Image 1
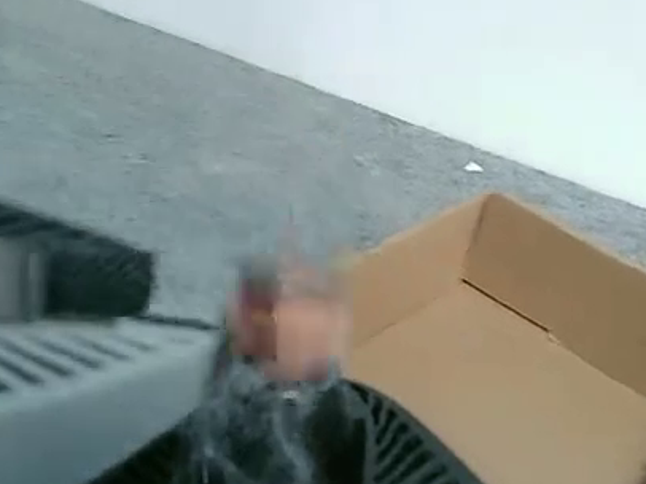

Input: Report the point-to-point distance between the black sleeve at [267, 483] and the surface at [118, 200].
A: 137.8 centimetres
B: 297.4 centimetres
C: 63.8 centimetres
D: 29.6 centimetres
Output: D
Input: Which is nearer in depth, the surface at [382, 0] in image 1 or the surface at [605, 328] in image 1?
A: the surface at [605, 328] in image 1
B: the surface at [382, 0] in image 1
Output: A
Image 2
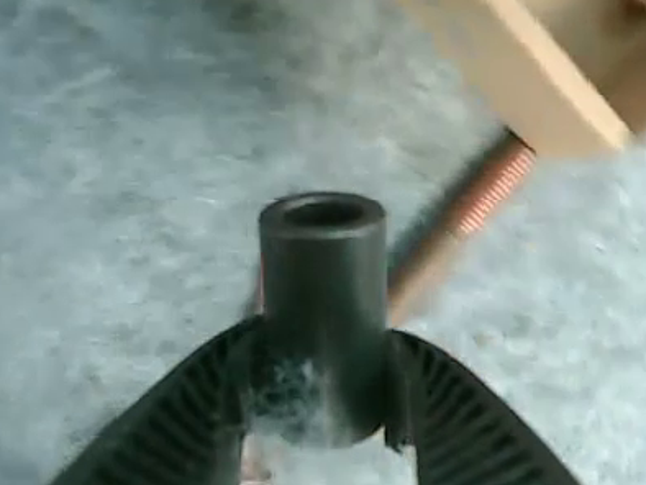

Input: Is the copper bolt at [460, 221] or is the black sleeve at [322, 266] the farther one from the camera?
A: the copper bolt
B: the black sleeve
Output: A
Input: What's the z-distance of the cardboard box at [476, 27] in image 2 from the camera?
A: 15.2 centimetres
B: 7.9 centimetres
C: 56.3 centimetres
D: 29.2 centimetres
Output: A
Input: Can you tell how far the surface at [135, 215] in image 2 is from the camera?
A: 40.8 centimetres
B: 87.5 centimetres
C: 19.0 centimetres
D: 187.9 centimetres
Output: C
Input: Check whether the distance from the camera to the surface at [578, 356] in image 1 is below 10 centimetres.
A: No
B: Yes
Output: A
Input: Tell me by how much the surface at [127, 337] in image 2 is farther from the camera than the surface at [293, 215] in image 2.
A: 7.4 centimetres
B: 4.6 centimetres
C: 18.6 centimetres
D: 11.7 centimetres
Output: A
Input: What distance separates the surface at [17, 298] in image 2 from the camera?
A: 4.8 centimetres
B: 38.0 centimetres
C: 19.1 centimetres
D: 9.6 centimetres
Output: C
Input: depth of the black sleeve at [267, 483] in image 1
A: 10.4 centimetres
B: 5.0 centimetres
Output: A
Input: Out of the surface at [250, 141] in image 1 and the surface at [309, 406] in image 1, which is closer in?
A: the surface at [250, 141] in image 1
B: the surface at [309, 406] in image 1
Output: B
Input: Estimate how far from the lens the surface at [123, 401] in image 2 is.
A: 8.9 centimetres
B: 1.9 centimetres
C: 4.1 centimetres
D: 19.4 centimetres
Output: D
